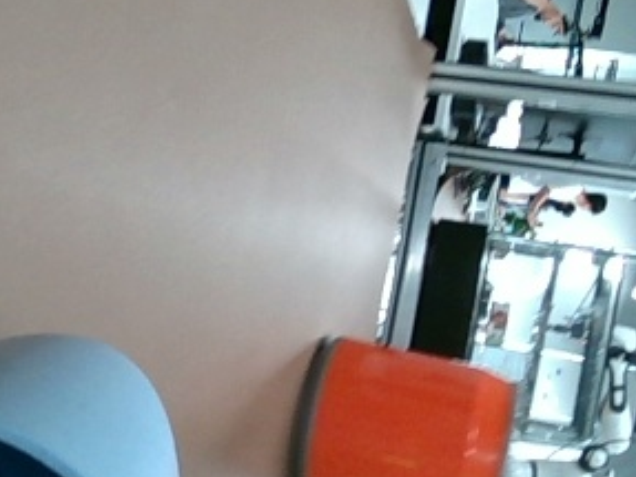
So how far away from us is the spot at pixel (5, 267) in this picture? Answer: 29.8 cm.
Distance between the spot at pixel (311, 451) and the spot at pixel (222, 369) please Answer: 30.5 cm.
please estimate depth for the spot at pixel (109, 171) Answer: 37.0 cm.
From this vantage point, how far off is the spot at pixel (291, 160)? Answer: 67.2 cm.
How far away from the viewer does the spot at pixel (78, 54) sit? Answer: 32.8 cm.
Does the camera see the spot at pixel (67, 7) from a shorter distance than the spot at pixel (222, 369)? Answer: Yes.
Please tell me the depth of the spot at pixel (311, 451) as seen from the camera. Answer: 86.0 cm.
